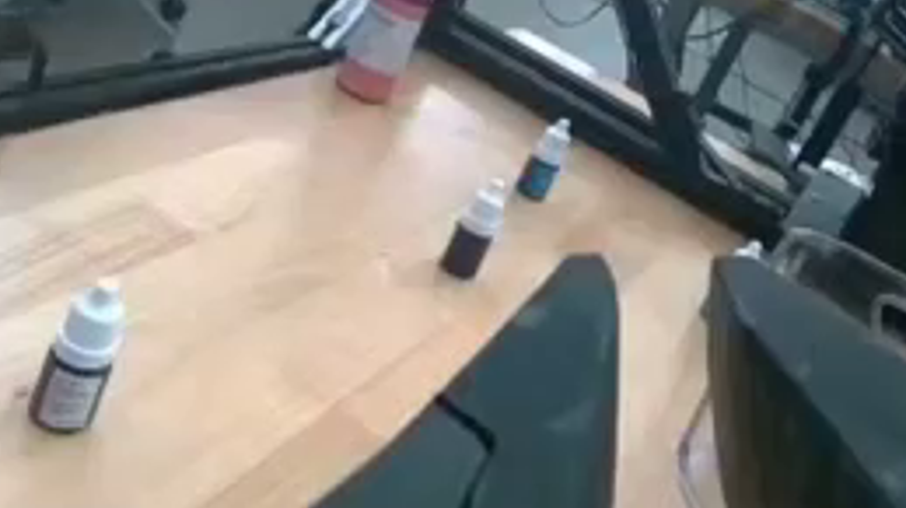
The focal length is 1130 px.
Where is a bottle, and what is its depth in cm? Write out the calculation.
Pixel: (78, 366)
Opposite edges: (54, 428), (111, 281)
Size in pixels = √((111 - 54)² + (428 - 281)²) = 158 px
Actual size ≈ 4.7 cm
Depth = focal length × actual size / size in pixels = 1130 × 4.7 / 158 = 33.6 cm
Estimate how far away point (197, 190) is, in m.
0.500
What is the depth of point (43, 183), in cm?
45.4
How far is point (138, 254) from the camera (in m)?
0.439
